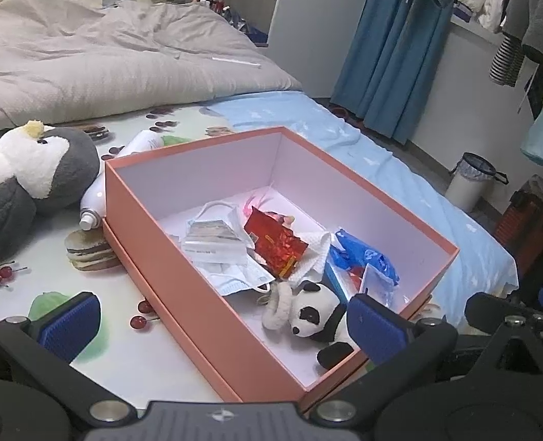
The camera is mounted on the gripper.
Camera distance of the shiny red foil packet near [275, 242]?
That's 50.2 centimetres.
Taking depth into account, what's the distance between the glossy blue plastic packet near [367, 257] and the rumpled grey quilt near [61, 65]?
About 69.2 centimetres, straight-line.
distance camera the glossy blue plastic packet near [367, 257]
Close to 45.9 centimetres.
Give me the direct distance from point [260, 120] to point [41, 176].
It's about 54.9 centimetres.
Which is nearer to us in this shot, the white bottle near [95, 198] or the small panda toy near [316, 319]?
The small panda toy is nearer the lens.
Compare the depth of point [514, 180] and the rumpled grey quilt near [61, 65]; which is closer to the camera?
It's the rumpled grey quilt near [61, 65].
How far off is point [124, 382] from whoever took this picture?
Roughly 33.6 centimetres from the viewpoint.
Relative to the camera, is point [41, 176] farther off than point [391, 53]?
no
